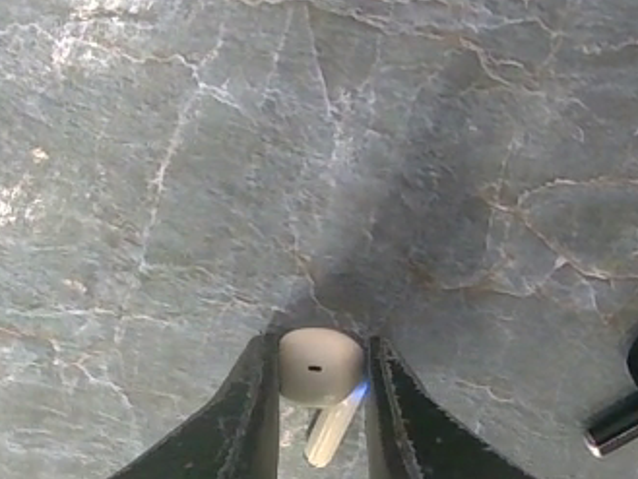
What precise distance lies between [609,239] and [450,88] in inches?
1.65

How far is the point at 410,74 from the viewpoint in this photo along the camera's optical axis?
0.13 m

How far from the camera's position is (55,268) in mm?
150

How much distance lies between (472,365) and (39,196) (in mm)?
90

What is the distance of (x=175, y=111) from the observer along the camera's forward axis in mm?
139

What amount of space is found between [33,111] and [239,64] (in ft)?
0.13

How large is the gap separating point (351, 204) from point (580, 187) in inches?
1.67

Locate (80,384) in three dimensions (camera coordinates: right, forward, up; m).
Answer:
(-0.049, 0.158, -0.030)

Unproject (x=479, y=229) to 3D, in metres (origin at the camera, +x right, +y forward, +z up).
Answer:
(0.030, 0.142, 0.002)

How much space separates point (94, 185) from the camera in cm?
14.4

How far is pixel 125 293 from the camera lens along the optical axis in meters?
0.15

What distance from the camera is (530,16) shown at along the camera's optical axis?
0.426 ft

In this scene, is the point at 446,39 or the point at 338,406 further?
the point at 338,406

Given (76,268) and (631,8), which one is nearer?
(631,8)

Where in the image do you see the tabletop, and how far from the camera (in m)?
(534, 39), 0.131 m

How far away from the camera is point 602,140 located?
5.34 inches

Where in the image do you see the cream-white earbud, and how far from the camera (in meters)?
[320,363], 0.146 meters

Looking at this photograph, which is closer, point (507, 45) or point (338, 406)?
point (507, 45)

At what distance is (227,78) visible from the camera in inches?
5.36
